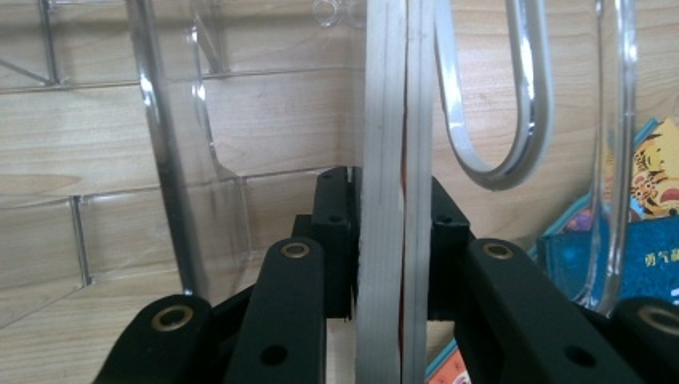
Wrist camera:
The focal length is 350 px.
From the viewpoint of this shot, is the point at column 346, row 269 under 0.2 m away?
yes
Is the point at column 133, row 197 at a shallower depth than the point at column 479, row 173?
no
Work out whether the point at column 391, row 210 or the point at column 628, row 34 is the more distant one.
the point at column 628, row 34
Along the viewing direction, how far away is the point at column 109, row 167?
0.181 m
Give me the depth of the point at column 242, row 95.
0.191 m
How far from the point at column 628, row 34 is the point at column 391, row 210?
0.266 m
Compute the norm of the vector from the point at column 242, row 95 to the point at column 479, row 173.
0.148 m
